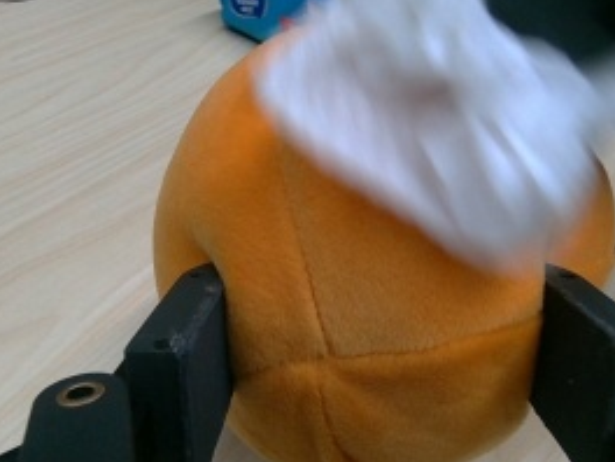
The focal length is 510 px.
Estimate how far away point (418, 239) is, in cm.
8.1
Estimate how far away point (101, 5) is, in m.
0.38
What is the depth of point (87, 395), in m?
0.07
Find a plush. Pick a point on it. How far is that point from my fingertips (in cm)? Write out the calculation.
Where the fingertips would meet: at (373, 295), depth ≈ 11.4 cm
Plush: at (383, 334), depth ≈ 8.1 cm
Ahead = object depth − fingertip depth = 8.1 − 11.4 = -3.3 cm
Right of the fingertips ≈ -0.1 cm
Down from the fingertips ≈ 0.4 cm
Total distance = √(ahead² + right² + down²) = √((-3.3)² + (-0.1)² + 0.4²) = 3.3 cm
